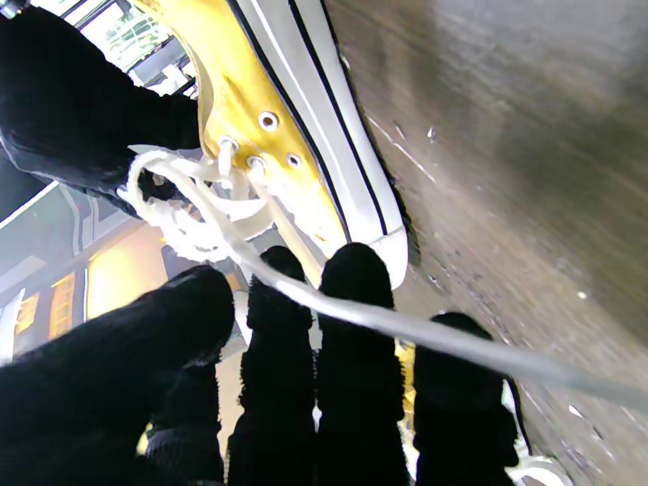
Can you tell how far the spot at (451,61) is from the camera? 106 millimetres.
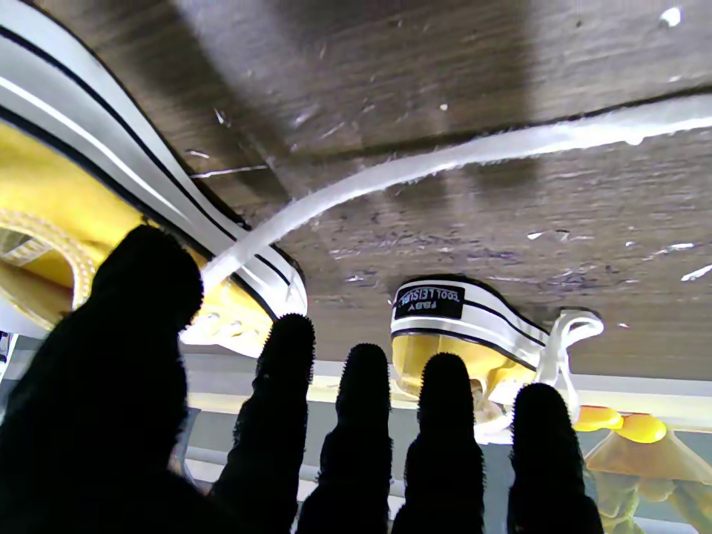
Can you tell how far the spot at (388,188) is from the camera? 162 millimetres.
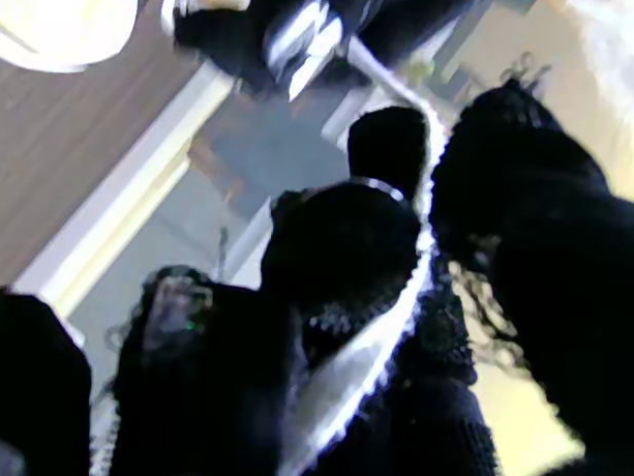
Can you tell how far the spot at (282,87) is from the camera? 144 millimetres.
